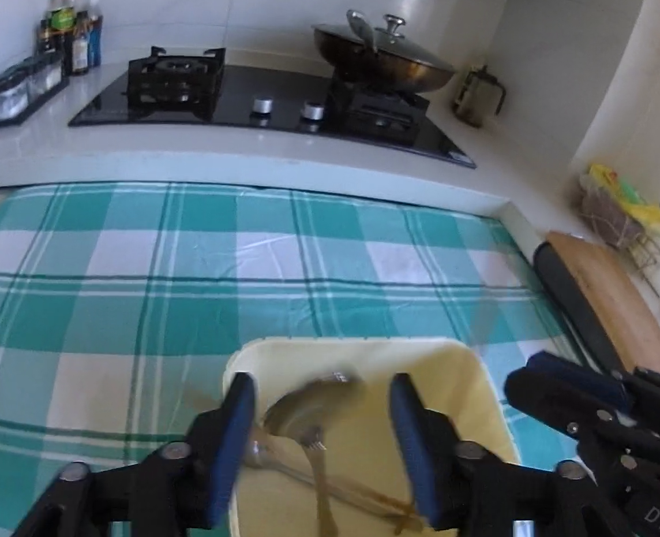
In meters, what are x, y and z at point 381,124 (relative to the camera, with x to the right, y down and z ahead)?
(0.103, -0.291, 0.673)

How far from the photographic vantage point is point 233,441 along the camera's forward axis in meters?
0.084

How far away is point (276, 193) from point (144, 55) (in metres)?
0.696

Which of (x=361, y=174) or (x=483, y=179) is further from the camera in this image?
(x=483, y=179)

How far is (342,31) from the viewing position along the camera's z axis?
23.55 inches

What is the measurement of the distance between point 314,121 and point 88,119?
15.56 inches

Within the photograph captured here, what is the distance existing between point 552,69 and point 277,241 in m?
0.845

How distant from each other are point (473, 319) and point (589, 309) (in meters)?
0.199

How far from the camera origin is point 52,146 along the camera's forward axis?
1.285ft

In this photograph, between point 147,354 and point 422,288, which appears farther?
point 422,288

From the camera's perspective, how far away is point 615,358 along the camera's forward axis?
1.187 feet

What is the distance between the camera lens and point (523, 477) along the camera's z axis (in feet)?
0.207

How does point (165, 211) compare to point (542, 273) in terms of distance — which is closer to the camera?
point (165, 211)

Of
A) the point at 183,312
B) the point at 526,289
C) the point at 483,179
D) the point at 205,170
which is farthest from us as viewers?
the point at 483,179

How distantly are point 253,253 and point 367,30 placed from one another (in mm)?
345

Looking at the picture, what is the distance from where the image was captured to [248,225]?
0.442 metres

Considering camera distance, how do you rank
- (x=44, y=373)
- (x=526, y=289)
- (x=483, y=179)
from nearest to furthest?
(x=44, y=373) → (x=526, y=289) → (x=483, y=179)

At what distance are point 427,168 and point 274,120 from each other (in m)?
0.271

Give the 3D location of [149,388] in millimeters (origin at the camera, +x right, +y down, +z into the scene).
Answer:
(-155, 101, 264)

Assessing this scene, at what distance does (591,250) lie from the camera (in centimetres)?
53.1

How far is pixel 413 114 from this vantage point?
70.6cm

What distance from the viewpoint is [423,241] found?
52.1 centimetres

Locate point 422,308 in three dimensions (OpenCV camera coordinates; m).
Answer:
(0.111, 0.048, 0.419)
